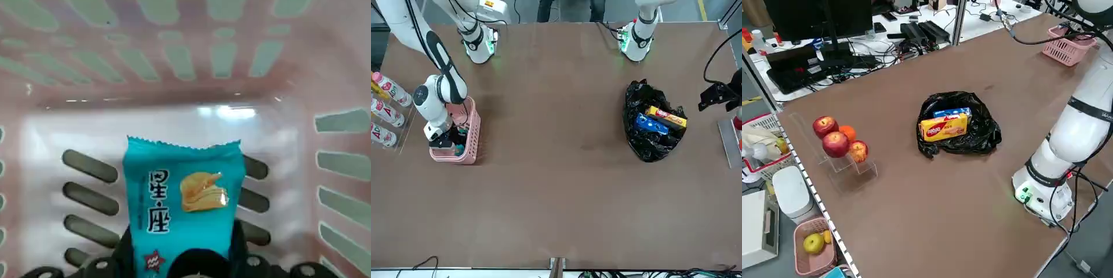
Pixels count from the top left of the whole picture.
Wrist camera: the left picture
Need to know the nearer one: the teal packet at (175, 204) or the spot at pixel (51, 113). The closer one is the teal packet at (175, 204).
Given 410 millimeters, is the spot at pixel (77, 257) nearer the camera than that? yes
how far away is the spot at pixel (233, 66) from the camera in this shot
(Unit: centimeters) I'd estimate 12.4 centimeters.
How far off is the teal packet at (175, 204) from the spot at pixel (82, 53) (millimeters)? Somewhere around 71 millimeters.
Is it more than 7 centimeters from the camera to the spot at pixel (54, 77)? yes
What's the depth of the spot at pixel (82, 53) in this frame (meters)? The depth is 0.108 meters.
